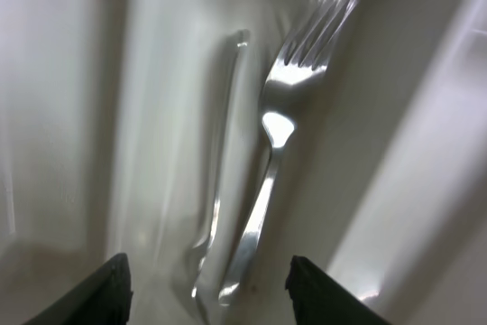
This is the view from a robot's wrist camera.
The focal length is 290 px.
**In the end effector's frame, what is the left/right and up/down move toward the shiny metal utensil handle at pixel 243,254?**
It's 0.9 in to the right and 2.5 in down in the gripper's frame.

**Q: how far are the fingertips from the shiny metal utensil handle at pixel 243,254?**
4.0 in away.

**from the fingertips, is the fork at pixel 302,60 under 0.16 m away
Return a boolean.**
True

